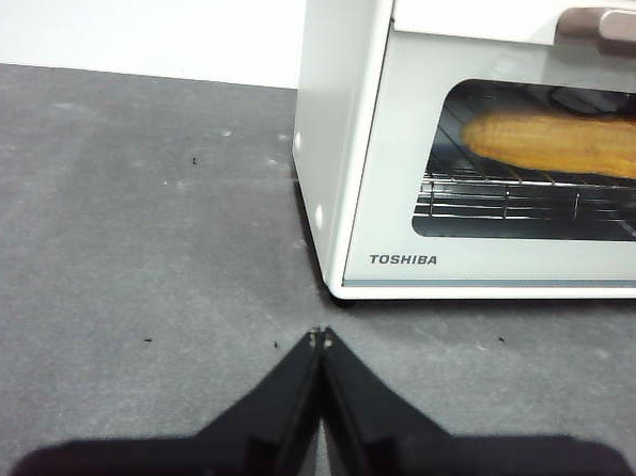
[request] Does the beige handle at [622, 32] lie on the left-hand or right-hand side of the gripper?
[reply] right
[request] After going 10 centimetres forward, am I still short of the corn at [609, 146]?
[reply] yes
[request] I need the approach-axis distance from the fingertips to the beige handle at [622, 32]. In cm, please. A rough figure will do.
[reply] 10 centimetres
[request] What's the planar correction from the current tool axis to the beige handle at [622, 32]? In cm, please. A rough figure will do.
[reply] right 12 centimetres, up 8 centimetres
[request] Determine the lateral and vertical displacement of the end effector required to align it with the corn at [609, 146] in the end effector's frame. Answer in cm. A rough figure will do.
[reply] right 15 centimetres, up 3 centimetres
